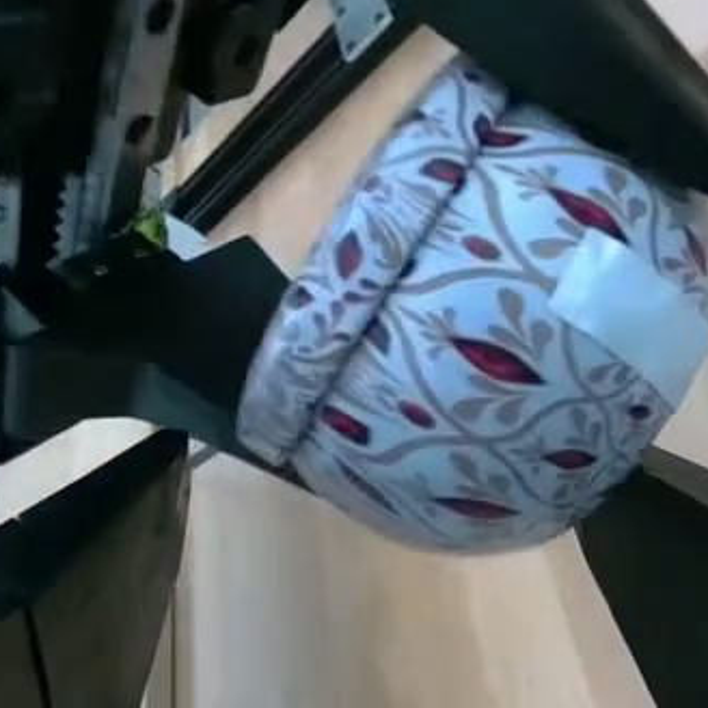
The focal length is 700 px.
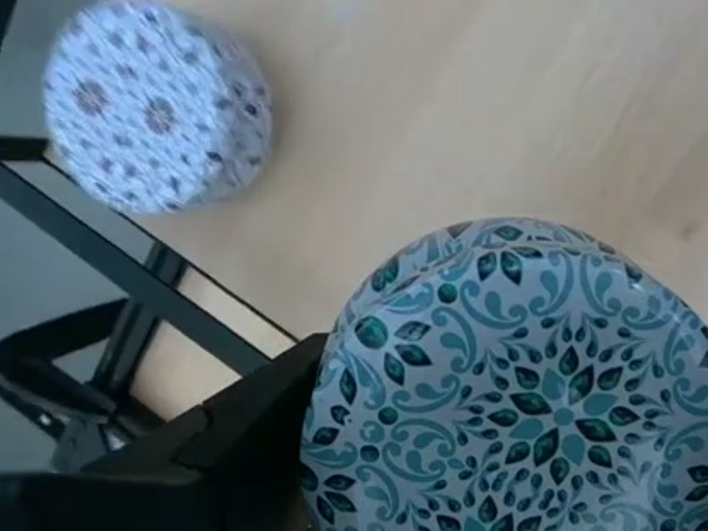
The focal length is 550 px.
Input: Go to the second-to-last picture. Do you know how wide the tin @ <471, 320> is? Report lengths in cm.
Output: Approx. 4.0cm
